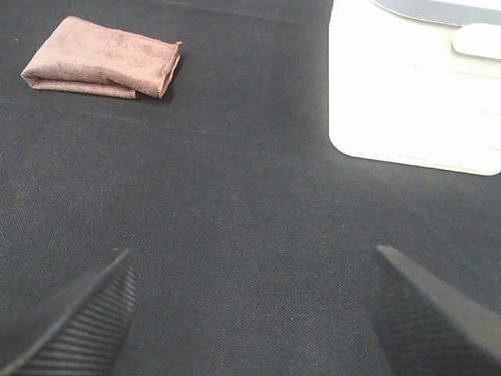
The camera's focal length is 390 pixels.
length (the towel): 0.152 m
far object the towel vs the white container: the towel
